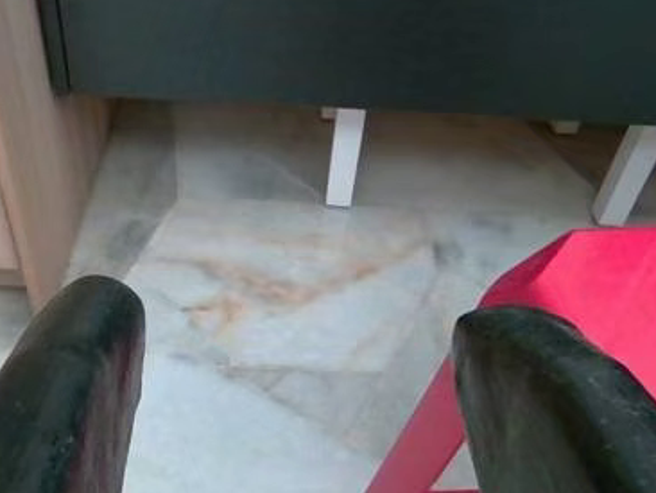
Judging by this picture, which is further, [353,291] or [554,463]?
[353,291]

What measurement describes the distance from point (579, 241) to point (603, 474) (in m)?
0.32

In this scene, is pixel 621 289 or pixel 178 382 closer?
pixel 621 289

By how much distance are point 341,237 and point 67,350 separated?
3.103 feet

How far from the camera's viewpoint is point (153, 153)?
1121mm

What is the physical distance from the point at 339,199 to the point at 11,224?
0.47 meters

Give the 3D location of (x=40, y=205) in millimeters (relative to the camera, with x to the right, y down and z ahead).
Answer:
(-321, -47, 793)

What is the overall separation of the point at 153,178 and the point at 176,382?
1.254 ft

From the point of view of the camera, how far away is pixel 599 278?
346 millimetres

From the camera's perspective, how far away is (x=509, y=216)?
1.10 m

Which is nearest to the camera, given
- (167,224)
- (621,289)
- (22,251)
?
(621,289)

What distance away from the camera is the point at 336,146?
998 mm

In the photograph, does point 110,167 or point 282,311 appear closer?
point 282,311

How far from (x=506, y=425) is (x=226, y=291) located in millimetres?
841

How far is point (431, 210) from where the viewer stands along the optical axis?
1.08m

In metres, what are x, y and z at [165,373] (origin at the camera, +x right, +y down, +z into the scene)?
(-0.183, 0.144, 0.808)

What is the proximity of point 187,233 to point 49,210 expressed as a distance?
0.21 m

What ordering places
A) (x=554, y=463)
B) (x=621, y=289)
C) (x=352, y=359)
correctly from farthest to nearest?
(x=352, y=359) > (x=621, y=289) > (x=554, y=463)

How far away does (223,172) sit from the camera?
3.608 ft

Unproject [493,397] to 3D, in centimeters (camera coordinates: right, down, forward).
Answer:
(2.0, 1.9, 9.3)

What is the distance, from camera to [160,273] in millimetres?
925

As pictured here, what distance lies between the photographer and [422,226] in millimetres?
1053

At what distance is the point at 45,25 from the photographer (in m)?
0.77
